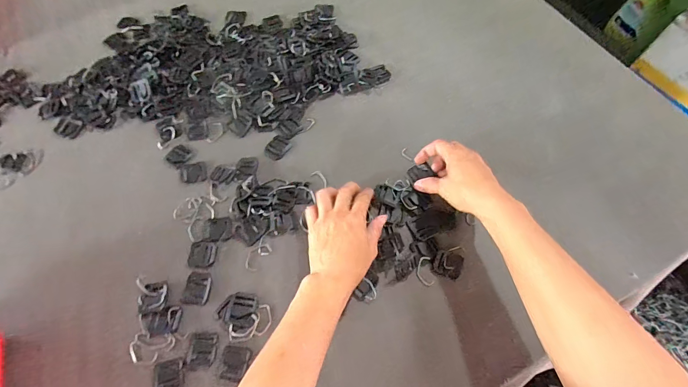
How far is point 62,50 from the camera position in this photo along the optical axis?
60.0 cm

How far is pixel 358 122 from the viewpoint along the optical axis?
20.24 inches

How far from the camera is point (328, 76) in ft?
1.76

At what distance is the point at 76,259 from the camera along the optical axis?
415 mm

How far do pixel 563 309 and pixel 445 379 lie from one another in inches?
5.87

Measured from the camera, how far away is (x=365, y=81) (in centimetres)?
54.0

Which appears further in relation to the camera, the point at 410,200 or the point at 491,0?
the point at 491,0

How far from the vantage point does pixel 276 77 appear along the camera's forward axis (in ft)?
1.74

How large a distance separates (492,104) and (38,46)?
779 millimetres

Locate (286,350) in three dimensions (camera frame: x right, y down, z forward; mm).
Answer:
(-48, 130, 286)

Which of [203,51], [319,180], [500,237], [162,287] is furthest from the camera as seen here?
[203,51]

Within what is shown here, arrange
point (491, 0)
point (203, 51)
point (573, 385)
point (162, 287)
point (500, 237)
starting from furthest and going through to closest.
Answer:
1. point (491, 0)
2. point (203, 51)
3. point (162, 287)
4. point (500, 237)
5. point (573, 385)

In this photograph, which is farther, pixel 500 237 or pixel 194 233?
pixel 194 233

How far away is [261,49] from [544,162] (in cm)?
46.5

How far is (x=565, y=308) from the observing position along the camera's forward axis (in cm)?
28.6

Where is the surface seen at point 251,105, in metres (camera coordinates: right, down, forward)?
(-0.137, -0.131, 0.507)

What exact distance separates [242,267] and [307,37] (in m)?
0.39

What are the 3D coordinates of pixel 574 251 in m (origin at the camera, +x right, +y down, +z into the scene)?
(0.307, 0.077, 0.457)

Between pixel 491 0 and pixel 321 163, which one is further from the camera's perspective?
pixel 491 0

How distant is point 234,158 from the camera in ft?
1.59

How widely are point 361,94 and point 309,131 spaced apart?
0.338ft

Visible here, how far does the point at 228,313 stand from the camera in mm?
387

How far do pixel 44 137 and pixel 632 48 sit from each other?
6.010 ft
